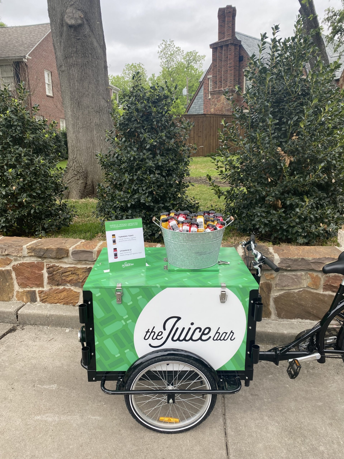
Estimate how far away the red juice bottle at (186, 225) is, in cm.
215.6
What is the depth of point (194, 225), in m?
2.10
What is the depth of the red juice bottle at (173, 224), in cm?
216.0
